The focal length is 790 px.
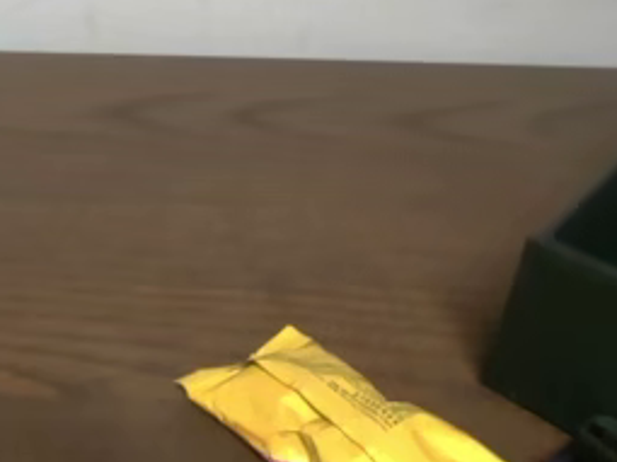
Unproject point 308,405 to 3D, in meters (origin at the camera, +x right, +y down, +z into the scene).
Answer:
(-0.001, 0.063, 0.294)

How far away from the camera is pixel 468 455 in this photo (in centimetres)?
27.9

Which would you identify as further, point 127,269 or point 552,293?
point 127,269

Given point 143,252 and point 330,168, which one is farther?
point 330,168

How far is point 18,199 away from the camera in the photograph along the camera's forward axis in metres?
0.419

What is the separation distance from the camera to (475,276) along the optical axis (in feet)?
1.347

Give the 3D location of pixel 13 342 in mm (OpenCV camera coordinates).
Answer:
(-129, 49, 331)

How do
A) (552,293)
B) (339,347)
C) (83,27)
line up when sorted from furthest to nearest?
(83,27), (339,347), (552,293)

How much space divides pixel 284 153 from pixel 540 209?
152 mm

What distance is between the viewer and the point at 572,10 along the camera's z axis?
0.626 metres

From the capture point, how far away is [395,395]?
0.337m

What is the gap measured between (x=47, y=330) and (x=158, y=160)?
6.23 inches

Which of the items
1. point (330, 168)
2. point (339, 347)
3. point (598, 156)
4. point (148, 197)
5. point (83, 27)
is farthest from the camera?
point (83, 27)

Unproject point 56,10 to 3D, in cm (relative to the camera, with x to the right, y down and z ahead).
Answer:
(-19.4, -16.9, 57.6)

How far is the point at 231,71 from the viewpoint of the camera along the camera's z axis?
58.8 centimetres

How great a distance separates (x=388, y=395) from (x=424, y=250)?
0.109m

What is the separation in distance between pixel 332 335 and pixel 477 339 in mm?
66

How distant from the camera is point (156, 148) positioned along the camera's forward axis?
18.91 inches

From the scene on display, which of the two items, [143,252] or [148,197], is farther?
[148,197]

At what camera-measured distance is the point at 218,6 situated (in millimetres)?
590

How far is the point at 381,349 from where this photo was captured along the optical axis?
0.358 m

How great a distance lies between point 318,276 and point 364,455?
0.435ft

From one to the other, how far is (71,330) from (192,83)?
10.54 inches
